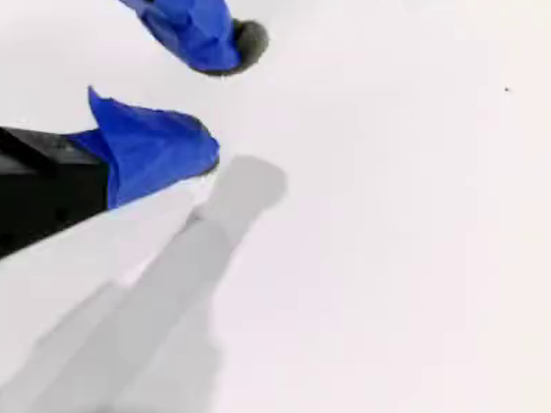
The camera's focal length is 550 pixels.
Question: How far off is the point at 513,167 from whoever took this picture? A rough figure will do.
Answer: 10 cm

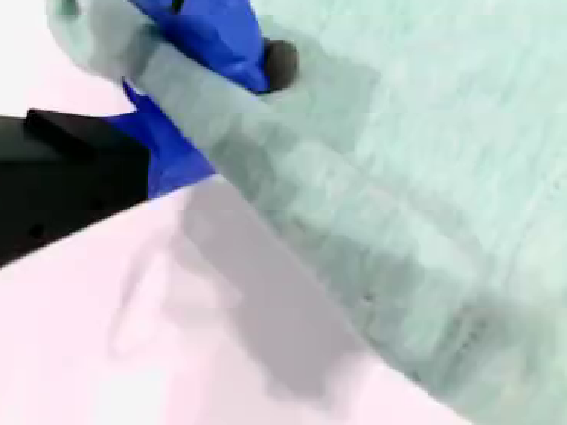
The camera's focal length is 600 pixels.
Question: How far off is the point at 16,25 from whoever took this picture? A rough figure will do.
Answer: 19 cm

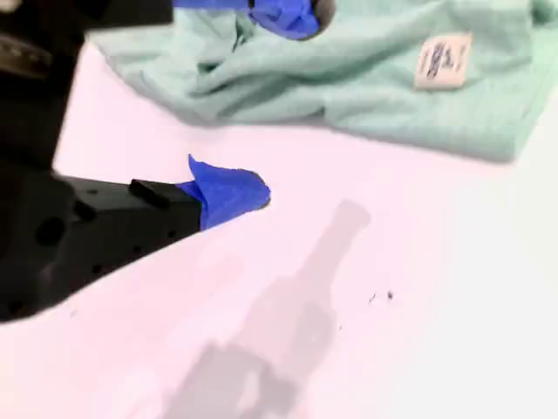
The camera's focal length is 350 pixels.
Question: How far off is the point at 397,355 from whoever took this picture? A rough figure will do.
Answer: 12 cm

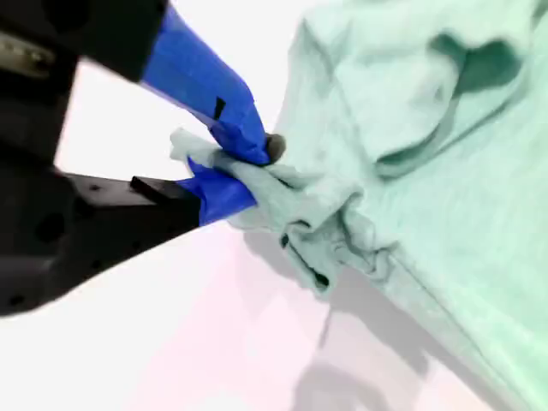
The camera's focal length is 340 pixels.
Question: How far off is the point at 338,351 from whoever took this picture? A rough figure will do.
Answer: 13 cm

